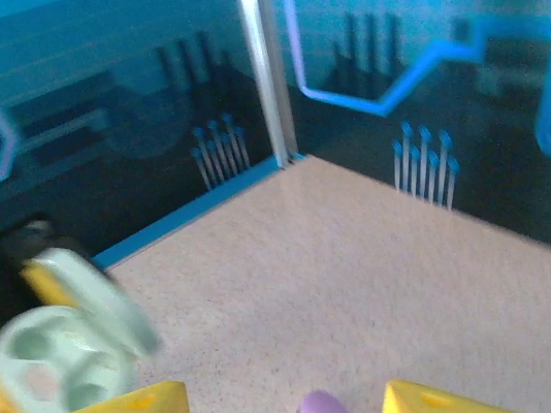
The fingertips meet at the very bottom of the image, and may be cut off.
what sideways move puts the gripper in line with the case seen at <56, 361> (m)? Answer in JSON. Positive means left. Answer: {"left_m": 0.093}
